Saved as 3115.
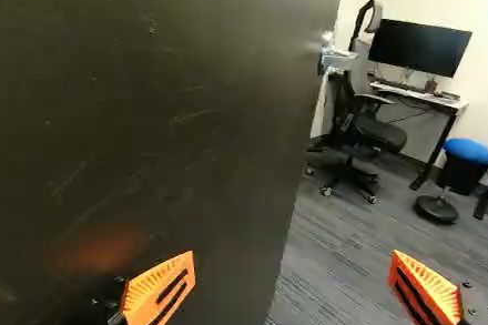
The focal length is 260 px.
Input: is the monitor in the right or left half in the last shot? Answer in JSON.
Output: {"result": "right"}
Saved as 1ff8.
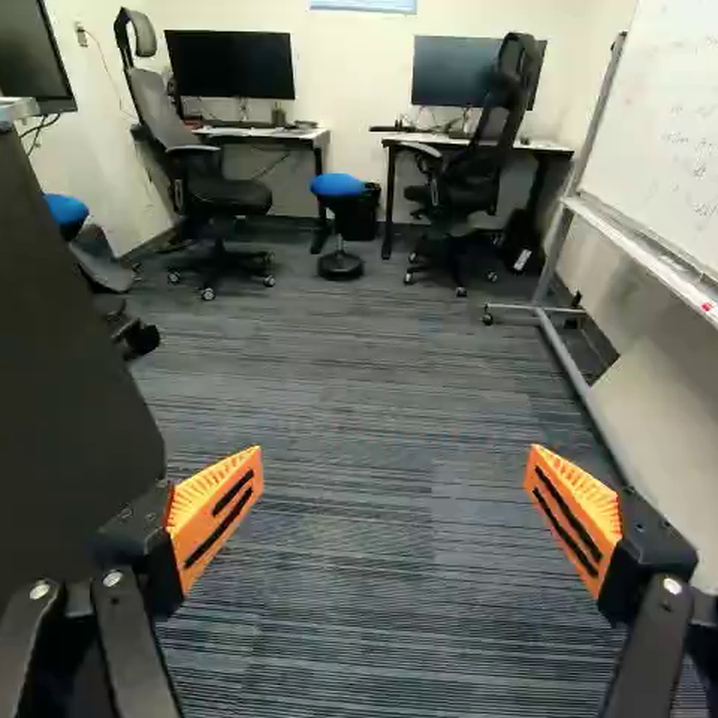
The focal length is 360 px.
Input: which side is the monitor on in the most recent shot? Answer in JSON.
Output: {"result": "left"}
